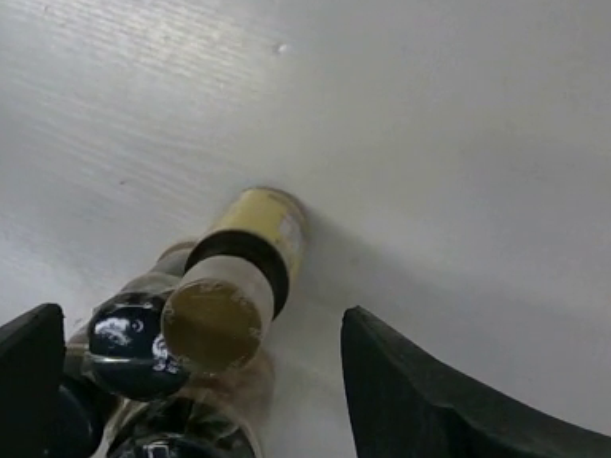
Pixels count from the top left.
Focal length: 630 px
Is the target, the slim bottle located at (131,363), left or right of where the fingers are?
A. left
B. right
A
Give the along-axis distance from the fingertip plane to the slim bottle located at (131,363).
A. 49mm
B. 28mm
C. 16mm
B
